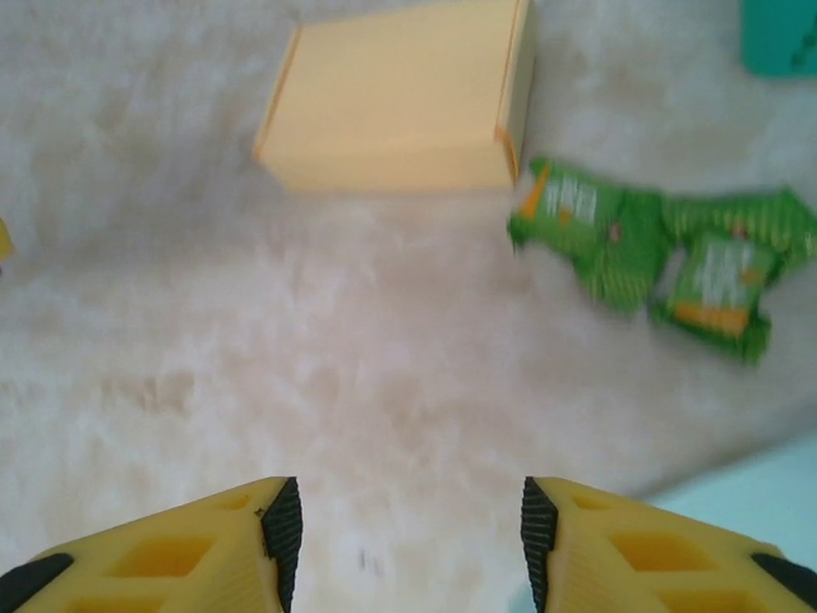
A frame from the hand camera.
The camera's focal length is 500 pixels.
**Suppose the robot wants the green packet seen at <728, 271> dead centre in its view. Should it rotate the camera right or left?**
Right.

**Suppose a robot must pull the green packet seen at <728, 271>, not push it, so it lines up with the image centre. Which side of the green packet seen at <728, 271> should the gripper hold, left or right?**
Left.

